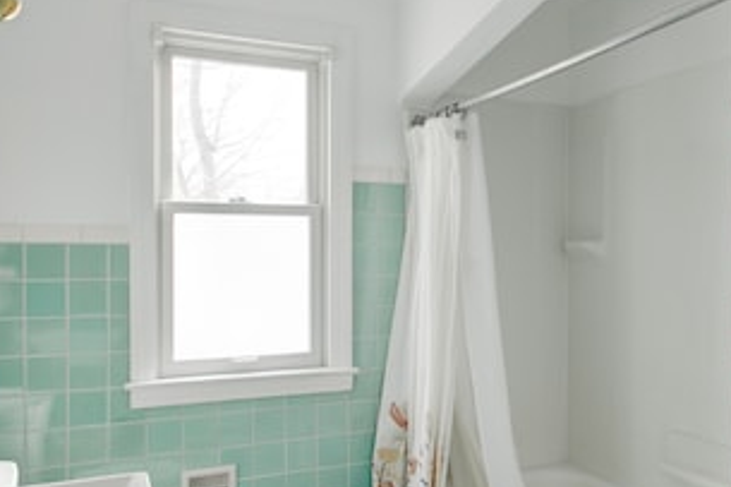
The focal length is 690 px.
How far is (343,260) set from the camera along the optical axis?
2.72 metres

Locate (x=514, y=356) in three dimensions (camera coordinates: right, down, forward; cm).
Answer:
(66, 49, 296)

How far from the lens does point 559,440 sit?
3.00 metres

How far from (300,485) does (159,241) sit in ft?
3.49

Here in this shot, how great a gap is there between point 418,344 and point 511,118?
108 cm

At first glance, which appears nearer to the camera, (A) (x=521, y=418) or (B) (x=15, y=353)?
(B) (x=15, y=353)

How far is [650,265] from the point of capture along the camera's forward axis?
2.58 metres

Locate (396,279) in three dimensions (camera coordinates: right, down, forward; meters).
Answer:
(0.14, 0.15, 2.80)

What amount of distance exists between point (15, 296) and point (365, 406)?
1.30 meters

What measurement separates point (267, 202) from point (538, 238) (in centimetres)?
118

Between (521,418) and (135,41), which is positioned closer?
(135,41)

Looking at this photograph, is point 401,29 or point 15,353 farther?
point 401,29

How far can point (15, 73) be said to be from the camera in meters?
2.39

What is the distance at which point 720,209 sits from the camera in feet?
7.44

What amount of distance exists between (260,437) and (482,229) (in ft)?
3.74

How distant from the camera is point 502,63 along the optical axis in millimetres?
2939

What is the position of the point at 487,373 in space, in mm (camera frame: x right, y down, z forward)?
(448, 468, 2454)

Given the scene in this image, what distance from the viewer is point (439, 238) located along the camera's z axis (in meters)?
2.49

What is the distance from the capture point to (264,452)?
8.59 feet

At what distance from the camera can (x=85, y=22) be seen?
247 cm

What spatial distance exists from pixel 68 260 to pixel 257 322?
2.30 feet
